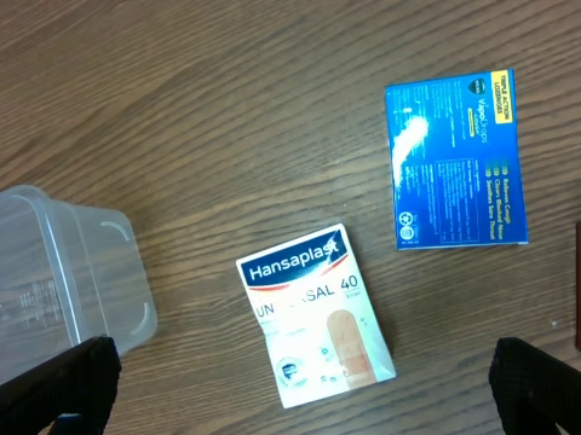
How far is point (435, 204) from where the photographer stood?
25.6 cm

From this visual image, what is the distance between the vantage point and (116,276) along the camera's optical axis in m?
0.288

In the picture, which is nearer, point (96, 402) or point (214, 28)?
point (96, 402)

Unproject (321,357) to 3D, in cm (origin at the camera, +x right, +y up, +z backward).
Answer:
(2.1, -9.2, -25.9)

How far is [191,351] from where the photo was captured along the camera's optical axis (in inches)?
12.72

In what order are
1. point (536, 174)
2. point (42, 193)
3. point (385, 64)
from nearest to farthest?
point (42, 193) → point (536, 174) → point (385, 64)

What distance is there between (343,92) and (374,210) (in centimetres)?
9.4

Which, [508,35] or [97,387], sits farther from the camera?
[508,35]

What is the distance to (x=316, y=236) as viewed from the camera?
266 mm

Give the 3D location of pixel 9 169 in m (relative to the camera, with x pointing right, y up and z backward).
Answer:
(-0.263, 0.045, -0.370)

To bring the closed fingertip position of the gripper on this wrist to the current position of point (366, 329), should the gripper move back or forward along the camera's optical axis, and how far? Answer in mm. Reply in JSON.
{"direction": "forward", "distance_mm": 161}

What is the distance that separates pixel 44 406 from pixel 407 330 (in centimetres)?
25.4

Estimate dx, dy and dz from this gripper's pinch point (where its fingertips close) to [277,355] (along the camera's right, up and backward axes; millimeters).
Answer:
(-10, -59, -169)

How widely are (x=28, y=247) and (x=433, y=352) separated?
1.180ft

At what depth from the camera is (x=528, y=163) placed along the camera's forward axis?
268mm

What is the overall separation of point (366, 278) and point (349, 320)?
4.5cm

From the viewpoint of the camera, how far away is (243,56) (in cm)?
31.9

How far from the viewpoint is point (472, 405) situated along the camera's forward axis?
273mm

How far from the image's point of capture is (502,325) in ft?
0.885

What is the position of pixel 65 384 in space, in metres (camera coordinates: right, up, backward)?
(-0.044, -0.033, -0.078)

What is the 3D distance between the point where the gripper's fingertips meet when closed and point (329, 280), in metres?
0.168

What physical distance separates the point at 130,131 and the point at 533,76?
31.8 centimetres

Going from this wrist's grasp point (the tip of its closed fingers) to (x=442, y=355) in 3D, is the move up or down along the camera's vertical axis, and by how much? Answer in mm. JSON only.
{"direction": "down", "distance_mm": 65}

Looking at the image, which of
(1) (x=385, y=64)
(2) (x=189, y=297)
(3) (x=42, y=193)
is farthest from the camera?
(2) (x=189, y=297)

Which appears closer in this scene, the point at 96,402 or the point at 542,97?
the point at 96,402

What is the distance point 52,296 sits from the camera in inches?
13.95

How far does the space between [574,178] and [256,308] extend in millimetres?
235
